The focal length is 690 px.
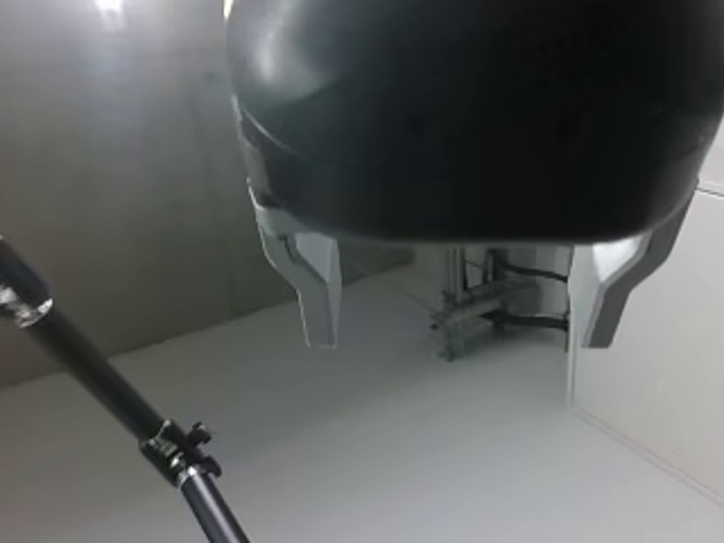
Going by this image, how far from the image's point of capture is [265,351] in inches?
90.02

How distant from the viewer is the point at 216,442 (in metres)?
1.856

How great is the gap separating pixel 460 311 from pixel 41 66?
1.345 meters

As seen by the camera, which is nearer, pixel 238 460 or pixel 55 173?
pixel 238 460

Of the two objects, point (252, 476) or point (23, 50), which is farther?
point (23, 50)

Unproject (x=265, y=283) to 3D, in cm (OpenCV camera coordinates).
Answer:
(-34.8, 4.6, 252.5)

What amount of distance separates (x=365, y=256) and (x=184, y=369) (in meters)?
0.865

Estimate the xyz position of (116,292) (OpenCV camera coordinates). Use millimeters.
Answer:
(-775, 69, 2240)

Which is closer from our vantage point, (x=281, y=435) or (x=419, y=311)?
(x=281, y=435)

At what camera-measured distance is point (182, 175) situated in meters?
2.230

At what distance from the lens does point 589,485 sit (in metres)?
1.590

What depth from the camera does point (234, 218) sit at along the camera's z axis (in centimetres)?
237.4

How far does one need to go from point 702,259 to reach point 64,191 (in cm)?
171.2

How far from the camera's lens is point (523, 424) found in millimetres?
1824

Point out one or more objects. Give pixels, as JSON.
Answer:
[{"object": "black rod", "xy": [91, 365]}]

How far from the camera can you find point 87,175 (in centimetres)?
208.2

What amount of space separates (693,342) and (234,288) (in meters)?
1.550

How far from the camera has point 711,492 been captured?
4.938ft
